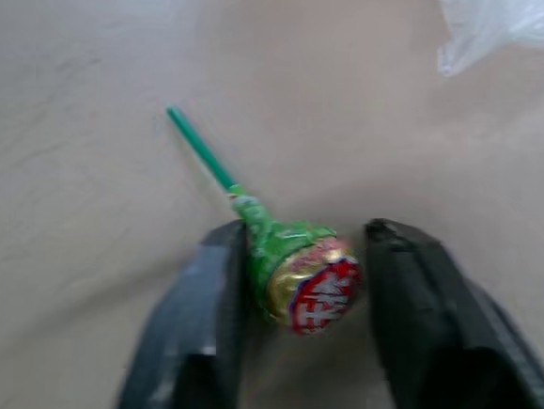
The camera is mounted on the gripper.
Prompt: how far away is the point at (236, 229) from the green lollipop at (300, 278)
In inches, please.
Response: 0.8 inches.

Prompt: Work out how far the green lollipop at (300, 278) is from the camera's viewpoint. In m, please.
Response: 0.080 meters.

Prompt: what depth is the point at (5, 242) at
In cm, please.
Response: 9.8 centimeters.

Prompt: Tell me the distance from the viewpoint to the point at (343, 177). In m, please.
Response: 0.111 meters.

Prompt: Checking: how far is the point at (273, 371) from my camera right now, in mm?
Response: 89 millimeters.

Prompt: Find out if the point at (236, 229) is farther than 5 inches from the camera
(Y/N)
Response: N.

